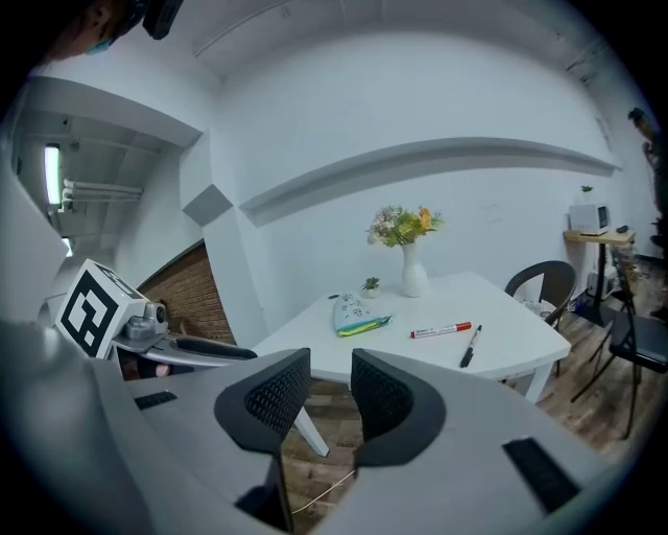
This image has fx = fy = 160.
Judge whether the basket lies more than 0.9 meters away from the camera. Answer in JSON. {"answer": null}
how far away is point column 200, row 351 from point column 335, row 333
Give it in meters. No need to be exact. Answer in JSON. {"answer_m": 0.37}
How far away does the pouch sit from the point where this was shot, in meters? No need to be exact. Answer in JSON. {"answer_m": 0.46}
